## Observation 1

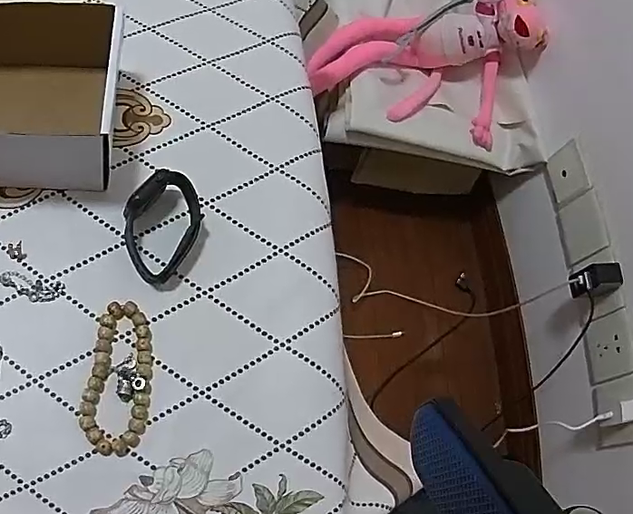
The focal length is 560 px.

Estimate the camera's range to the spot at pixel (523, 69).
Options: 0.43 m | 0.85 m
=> 0.85 m
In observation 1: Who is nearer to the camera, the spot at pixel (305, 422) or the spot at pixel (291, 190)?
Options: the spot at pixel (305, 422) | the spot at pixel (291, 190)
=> the spot at pixel (305, 422)
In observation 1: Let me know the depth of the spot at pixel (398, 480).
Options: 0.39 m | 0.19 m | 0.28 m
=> 0.39 m
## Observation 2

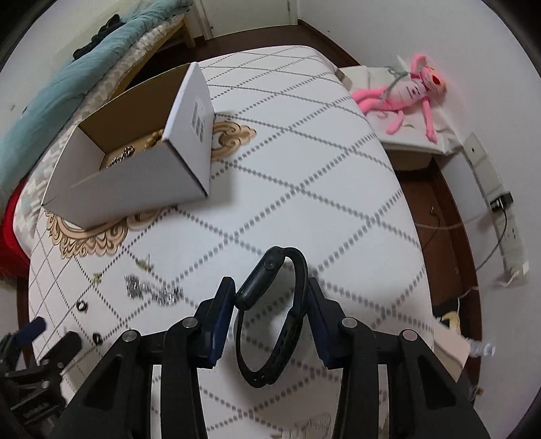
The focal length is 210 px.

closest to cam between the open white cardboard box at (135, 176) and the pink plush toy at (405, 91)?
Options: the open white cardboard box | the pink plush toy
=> the open white cardboard box
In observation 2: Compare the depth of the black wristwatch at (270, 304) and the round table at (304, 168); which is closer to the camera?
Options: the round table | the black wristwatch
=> the black wristwatch
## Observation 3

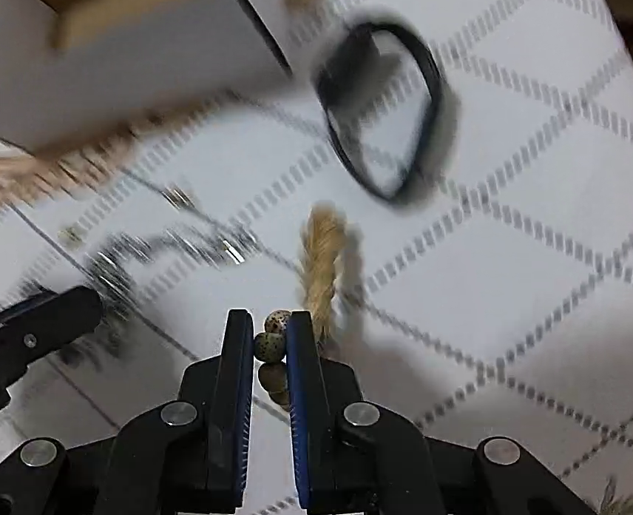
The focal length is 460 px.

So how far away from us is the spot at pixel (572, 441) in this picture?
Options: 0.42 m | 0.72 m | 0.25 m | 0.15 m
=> 0.15 m
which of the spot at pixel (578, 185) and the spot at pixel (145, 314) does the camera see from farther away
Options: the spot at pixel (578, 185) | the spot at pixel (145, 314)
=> the spot at pixel (145, 314)
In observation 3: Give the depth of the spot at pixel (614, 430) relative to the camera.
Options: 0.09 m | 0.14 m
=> 0.14 m
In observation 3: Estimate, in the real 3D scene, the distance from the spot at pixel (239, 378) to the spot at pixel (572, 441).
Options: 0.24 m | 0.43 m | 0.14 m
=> 0.14 m
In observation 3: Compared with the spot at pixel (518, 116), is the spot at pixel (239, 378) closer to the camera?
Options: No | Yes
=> Yes
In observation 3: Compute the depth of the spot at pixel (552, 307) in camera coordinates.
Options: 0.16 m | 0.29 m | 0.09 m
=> 0.16 m
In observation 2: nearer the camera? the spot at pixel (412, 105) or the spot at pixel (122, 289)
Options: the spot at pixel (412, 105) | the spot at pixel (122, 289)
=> the spot at pixel (122, 289)
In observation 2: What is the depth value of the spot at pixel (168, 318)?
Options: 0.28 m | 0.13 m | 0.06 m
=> 0.13 m
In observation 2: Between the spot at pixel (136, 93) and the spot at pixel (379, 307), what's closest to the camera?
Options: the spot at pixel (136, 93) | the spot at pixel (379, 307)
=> the spot at pixel (379, 307)
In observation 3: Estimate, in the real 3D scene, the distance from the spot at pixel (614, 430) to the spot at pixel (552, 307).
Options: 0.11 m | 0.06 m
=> 0.06 m
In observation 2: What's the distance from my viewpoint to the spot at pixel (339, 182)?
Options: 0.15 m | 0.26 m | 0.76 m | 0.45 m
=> 0.15 m
